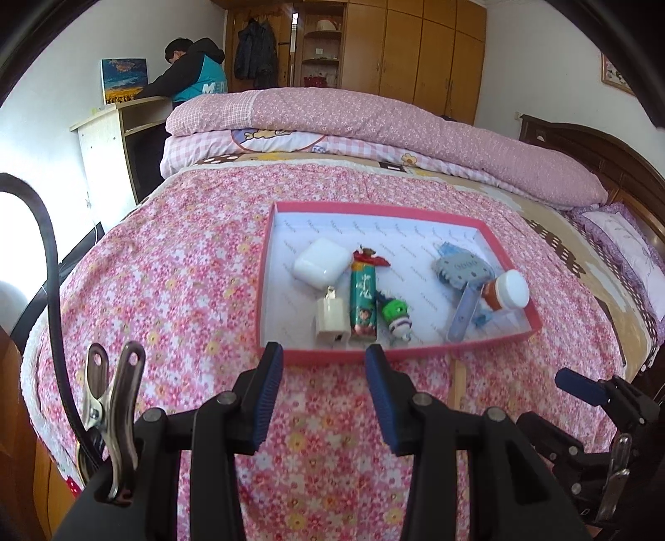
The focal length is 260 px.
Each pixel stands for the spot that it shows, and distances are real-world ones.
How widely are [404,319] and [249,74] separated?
325.3 cm

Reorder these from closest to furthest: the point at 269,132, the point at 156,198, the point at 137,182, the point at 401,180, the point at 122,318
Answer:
the point at 122,318 < the point at 156,198 < the point at 401,180 < the point at 269,132 < the point at 137,182

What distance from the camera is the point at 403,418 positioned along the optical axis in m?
0.068

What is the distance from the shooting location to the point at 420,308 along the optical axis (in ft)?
0.748

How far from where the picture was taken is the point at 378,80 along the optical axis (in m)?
1.986

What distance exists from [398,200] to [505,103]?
2604 mm

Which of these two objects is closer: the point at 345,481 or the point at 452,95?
the point at 345,481

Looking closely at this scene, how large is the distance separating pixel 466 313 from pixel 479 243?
0.149 m

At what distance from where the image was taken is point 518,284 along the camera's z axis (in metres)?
0.197

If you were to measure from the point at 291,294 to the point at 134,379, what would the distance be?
0.166 meters

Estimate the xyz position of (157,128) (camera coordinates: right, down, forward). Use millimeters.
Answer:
(-917, -871, 1006)

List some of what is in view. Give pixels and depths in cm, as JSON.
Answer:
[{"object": "red tray", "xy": [333, 357], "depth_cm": 17.0}]

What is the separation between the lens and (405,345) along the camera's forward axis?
0.665 feet

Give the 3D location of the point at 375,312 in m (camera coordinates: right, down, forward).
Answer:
(0.045, 0.024, 0.208)

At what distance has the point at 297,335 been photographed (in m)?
0.199

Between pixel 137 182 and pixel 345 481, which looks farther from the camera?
pixel 137 182

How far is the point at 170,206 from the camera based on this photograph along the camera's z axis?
0.334 metres

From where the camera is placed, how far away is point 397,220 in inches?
11.59
